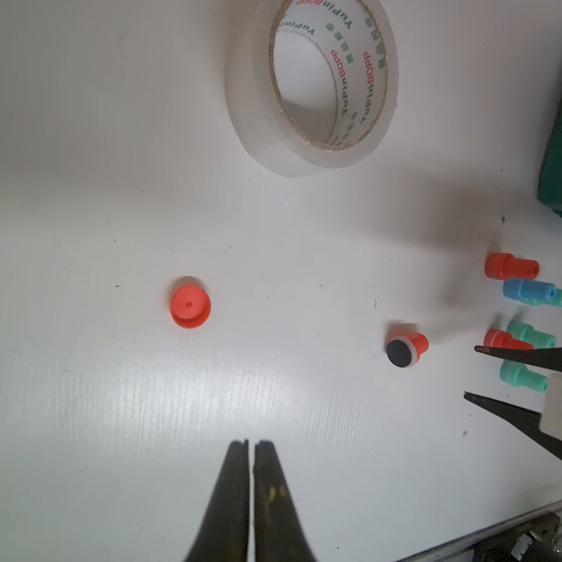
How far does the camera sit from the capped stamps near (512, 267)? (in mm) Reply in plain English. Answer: From where the picture was taken, the capped stamps near (512, 267) is about 307 mm away.
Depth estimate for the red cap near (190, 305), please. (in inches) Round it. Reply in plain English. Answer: From where the picture was taken, the red cap near (190, 305) is about 8 in away.
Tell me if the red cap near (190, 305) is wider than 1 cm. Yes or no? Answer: Yes
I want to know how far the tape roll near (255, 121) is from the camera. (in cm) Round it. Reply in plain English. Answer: Relative to the camera, the tape roll near (255, 121) sits at a depth of 18 cm.
